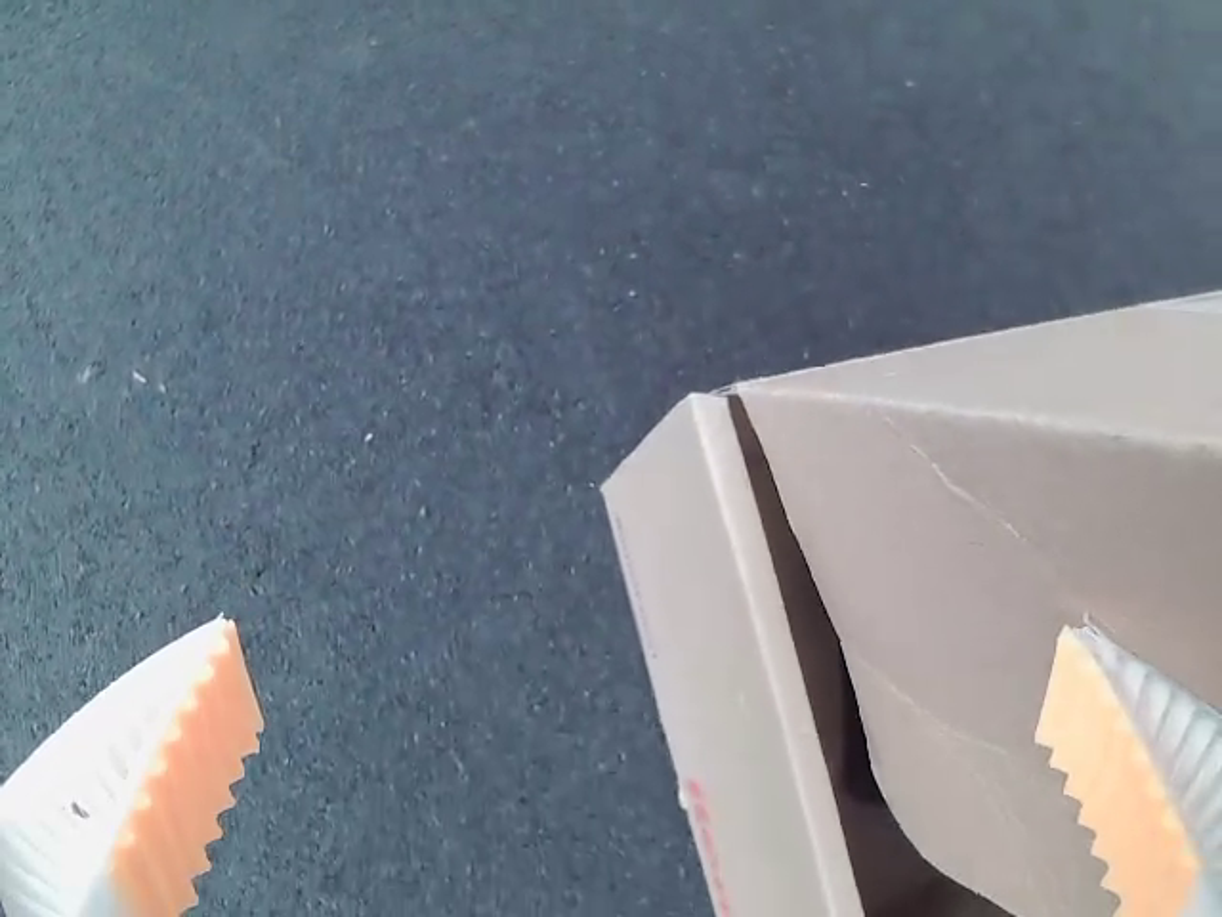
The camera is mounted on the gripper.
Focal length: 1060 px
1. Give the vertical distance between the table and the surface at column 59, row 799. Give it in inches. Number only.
5.8
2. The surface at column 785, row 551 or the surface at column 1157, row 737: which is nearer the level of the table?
surface at column 785, row 551
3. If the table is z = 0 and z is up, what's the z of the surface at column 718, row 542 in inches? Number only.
2.8
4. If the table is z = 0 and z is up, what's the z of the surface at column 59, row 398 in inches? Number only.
0.0
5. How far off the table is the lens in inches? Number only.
9.8
